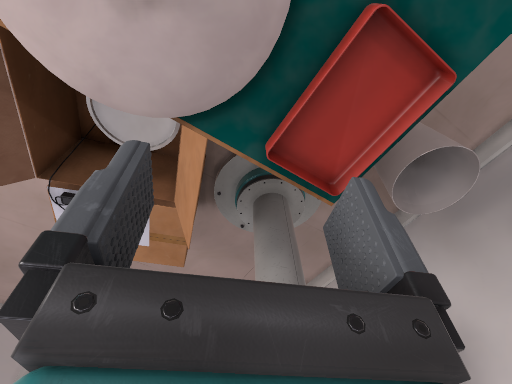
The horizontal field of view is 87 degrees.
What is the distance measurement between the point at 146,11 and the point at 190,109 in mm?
101

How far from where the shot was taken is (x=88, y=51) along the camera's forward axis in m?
0.271

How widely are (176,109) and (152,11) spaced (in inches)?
3.80

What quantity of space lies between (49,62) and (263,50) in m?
0.224

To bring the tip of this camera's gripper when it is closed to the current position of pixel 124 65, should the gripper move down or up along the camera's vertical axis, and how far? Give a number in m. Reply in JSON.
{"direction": "up", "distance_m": 0.131}

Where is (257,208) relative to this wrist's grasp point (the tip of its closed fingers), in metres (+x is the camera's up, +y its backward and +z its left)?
(-0.071, -1.018, -0.010)

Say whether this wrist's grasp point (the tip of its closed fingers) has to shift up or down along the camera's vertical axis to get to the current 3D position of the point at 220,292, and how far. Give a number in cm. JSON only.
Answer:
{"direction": "down", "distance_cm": 2.4}

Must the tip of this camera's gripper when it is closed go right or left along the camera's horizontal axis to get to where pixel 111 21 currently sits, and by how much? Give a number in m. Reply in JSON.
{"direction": "left", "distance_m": 0.133}

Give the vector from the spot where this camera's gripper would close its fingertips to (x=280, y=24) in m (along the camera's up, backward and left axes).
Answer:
(0.169, -0.139, -0.028)

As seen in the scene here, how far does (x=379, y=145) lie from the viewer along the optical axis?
0.361 meters

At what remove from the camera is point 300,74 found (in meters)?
0.319

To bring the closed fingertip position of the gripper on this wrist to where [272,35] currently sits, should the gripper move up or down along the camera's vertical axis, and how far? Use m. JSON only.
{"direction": "up", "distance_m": 0.160}

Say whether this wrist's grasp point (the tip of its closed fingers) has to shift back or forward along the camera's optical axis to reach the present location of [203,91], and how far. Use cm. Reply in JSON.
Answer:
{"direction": "forward", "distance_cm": 17.0}

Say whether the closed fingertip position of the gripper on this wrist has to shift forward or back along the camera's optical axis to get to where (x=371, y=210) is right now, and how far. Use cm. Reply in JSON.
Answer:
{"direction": "back", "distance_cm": 2.2}

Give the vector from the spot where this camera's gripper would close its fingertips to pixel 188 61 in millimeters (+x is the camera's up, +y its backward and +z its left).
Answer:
(135, -147, 67)

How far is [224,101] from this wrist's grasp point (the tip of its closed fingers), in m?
0.216

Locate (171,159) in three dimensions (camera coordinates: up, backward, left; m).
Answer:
(0.126, -1.039, 0.328)

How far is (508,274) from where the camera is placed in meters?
0.963

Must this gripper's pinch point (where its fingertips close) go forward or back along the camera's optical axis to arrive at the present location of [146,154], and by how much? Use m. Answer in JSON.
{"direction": "back", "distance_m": 0.024}

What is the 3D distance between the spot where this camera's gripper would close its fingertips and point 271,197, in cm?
103.3
